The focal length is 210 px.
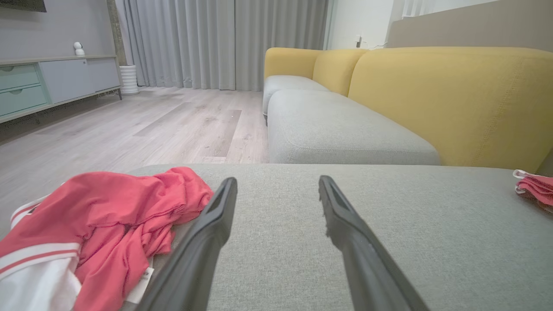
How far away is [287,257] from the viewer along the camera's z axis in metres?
0.242

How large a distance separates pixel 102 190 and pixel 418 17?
1.851 metres

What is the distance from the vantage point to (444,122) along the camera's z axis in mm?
750

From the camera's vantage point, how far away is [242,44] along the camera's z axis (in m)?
3.324

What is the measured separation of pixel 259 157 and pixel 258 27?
2.839m

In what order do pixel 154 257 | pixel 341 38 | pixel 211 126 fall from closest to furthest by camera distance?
1. pixel 154 257
2. pixel 211 126
3. pixel 341 38

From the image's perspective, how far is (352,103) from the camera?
1.222 metres

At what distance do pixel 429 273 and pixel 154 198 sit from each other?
340 millimetres

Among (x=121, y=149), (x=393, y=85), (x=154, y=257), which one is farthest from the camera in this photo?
(x=121, y=149)

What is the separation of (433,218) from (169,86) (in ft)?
13.323

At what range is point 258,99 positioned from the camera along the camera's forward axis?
2999 millimetres

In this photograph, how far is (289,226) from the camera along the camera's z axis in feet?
0.933

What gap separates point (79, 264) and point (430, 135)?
102.6cm

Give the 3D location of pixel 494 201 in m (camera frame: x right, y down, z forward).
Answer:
(0.390, 0.065, 0.360)

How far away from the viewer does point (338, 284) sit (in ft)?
0.711

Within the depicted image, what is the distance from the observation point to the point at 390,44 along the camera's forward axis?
1629 mm

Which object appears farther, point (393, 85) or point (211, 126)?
point (211, 126)

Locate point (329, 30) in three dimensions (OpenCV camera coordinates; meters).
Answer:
(0.787, -1.998, 3.071)

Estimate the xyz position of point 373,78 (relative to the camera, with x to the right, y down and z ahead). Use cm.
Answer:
(58.9, -53.0, 127.6)

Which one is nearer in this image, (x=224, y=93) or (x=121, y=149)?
(x=121, y=149)

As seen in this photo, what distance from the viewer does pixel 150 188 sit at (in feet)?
0.871

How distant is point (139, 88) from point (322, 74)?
111.80 inches

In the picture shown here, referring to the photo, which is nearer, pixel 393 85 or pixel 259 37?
pixel 393 85
